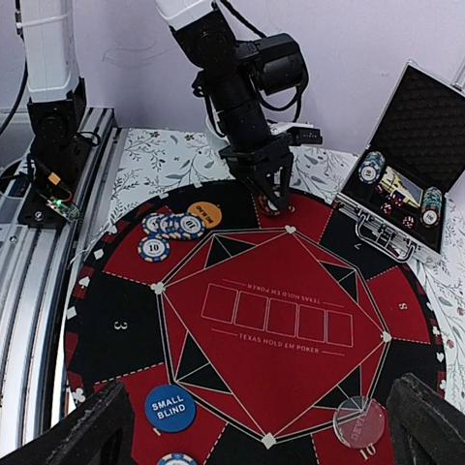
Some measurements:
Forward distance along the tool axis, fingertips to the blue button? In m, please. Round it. 0.12
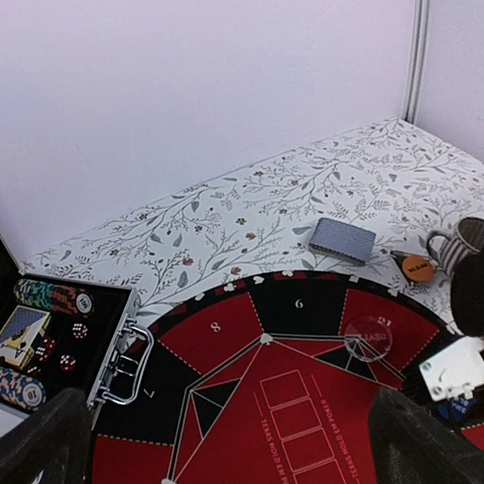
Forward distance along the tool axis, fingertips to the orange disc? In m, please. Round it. 0.32
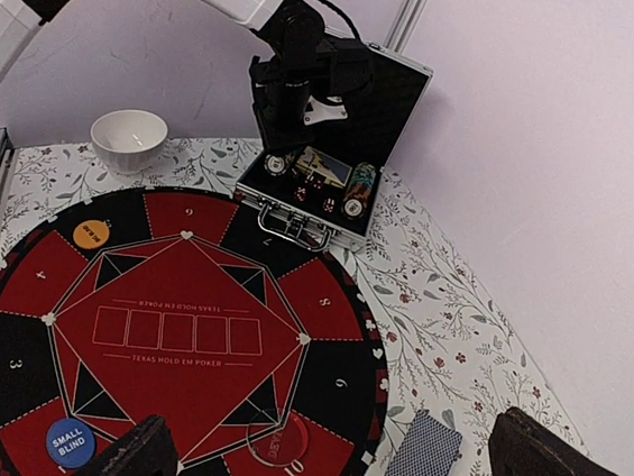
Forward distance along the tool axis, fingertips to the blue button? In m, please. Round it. 0.10
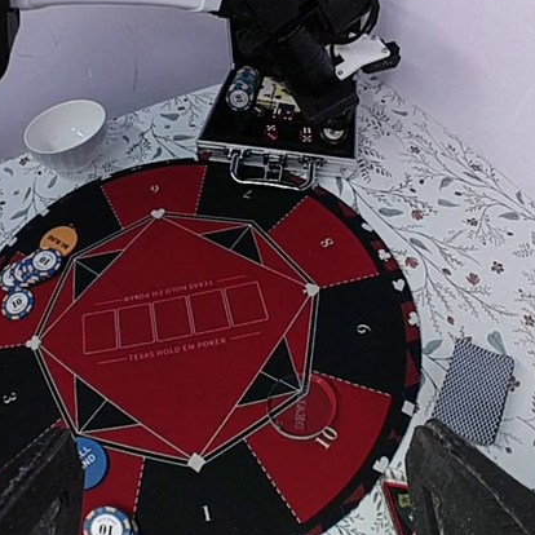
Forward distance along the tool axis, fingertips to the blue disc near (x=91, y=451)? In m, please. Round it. 0.16
